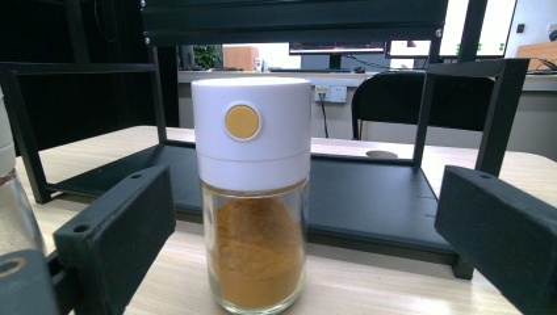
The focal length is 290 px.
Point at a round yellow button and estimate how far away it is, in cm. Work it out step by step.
Location: (242, 117)
Opposite edges: (230, 109), (254, 134)
Size in pixels = √((254 - 230)² + (134 - 109)²) = 35 px
Real size ≈ 1.6 cm
Depth = focal length × real size / size in pixels = 290 × 1.6 / 35 = 13.3 cm
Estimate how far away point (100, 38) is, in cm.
139.3
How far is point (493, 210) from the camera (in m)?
0.074
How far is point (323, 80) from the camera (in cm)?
159.2
